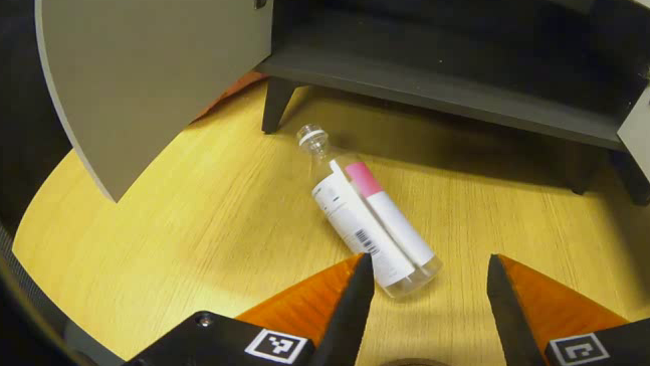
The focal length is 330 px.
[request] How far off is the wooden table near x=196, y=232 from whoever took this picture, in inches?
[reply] 13.2
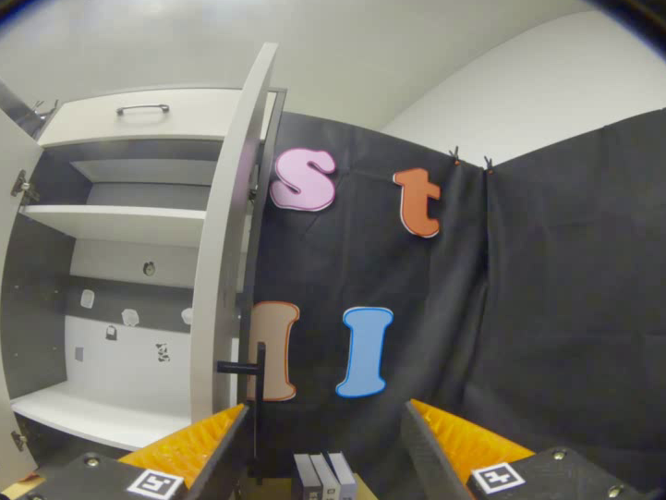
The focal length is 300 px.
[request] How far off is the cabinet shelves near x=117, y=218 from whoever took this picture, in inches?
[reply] 16.7
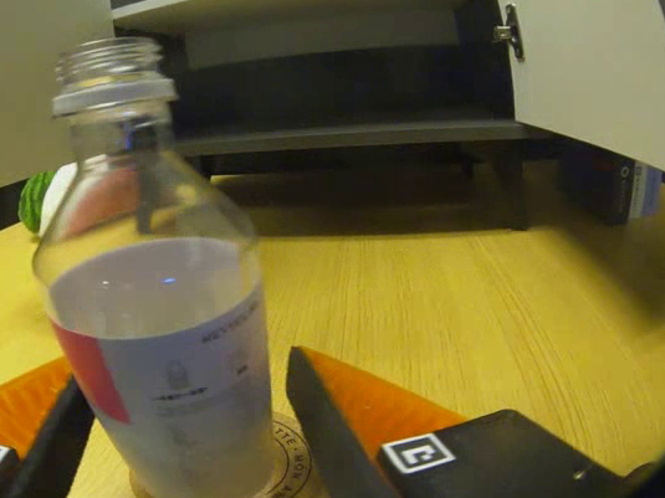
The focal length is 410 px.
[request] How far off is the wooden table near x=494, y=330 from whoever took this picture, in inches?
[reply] 10.2
